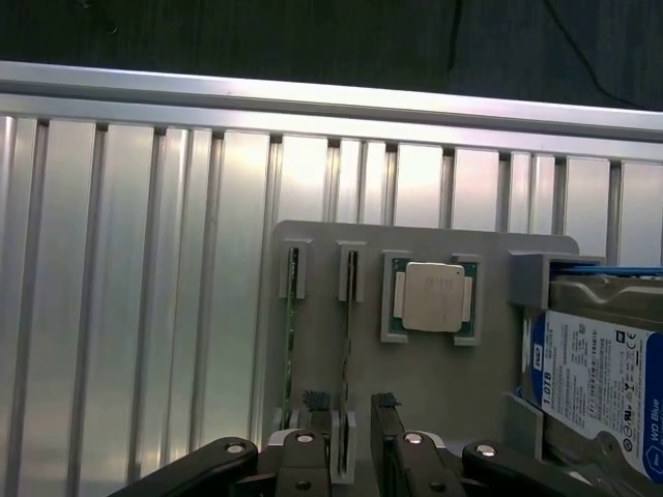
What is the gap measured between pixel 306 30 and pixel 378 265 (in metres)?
1.08

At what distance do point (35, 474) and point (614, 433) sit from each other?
340 millimetres

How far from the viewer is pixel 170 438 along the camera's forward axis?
0.27m

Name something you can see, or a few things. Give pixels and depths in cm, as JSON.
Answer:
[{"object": "ram", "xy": [349, 312], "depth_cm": 24.5}, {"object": "grey tray", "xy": [425, 388], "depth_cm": 26.8}]

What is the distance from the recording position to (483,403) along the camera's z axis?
270 millimetres

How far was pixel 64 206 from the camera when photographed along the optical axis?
0.27 meters

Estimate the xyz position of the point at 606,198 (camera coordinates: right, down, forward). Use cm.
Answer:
(19.4, -3.9, 28.4)

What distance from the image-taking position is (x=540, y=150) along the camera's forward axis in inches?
11.18

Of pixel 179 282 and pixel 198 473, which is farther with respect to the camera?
pixel 179 282

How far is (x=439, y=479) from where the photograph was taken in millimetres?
86

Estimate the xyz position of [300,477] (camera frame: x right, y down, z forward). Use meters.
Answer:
(-0.006, 0.049, 0.088)

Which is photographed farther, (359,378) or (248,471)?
(359,378)

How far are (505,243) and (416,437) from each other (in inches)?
7.90

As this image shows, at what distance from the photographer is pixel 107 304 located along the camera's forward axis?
0.27 meters

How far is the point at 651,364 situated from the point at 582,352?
0.137 feet

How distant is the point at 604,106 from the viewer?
3.869 ft

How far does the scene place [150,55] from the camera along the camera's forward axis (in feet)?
3.66

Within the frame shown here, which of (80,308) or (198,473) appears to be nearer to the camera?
(198,473)
